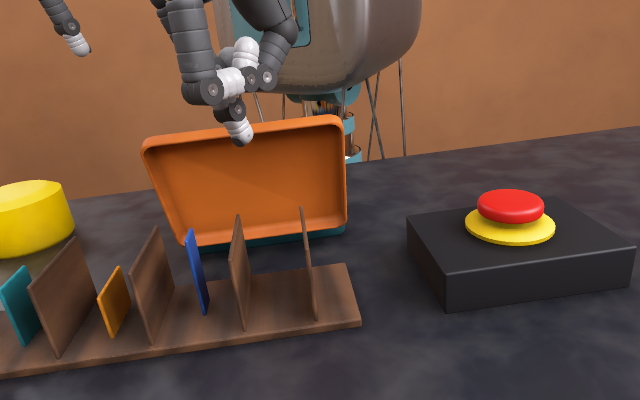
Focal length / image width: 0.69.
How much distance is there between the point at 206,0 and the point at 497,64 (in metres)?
2.595

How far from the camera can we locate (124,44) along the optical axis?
227.8 centimetres

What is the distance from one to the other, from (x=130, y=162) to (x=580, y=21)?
2.627 meters

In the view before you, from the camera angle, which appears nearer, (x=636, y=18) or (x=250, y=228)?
(x=250, y=228)

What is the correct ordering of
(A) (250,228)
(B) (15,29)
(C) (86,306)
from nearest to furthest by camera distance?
(C) (86,306)
(A) (250,228)
(B) (15,29)

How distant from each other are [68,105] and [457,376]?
8.548 feet

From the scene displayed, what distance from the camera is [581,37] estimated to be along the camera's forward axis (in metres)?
2.487

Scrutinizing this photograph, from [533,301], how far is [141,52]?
2403mm

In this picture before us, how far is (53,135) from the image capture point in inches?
95.09

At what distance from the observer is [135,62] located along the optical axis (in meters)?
2.315

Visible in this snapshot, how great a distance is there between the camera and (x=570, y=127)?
2.685m

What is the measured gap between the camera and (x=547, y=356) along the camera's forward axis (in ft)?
0.900

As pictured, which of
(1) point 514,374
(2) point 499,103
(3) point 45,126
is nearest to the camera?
(1) point 514,374

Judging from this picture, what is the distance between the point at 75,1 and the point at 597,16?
2747 millimetres

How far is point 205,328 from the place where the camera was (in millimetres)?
322

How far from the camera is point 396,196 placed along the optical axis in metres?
0.527

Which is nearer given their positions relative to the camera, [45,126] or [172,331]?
[172,331]

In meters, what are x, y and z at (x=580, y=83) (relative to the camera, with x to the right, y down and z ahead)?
(1.517, -0.678, 2.587)

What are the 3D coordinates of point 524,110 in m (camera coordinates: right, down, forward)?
(1.205, -0.527, 2.617)

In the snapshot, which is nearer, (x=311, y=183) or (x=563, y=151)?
(x=311, y=183)

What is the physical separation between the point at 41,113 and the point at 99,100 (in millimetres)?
315

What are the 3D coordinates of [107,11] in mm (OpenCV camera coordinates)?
(-1059, -939, 2214)

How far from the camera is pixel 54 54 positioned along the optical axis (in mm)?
2265
